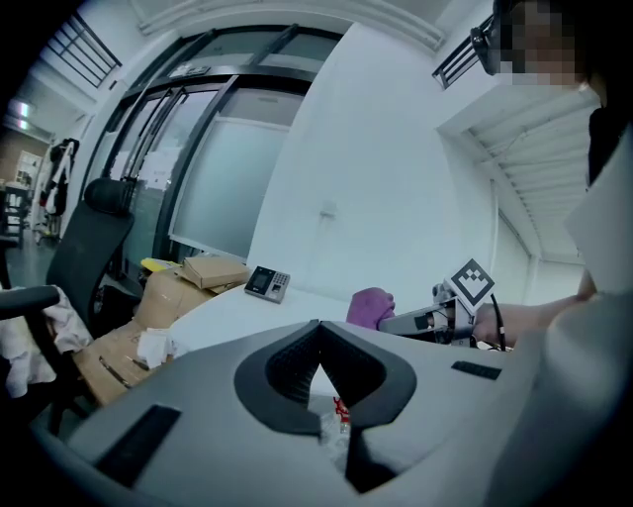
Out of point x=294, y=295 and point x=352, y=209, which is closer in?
Point x=294, y=295 is closest.
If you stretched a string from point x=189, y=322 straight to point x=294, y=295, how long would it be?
That's roughly 19.0in.
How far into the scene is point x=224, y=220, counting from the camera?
Somewhere near 43.8in.
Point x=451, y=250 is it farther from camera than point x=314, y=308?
yes
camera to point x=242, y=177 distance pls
Somewhere near 43.8in.
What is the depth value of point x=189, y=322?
I'd estimate 10.9in.
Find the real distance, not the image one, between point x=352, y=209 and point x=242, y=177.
Close to 37.4in.
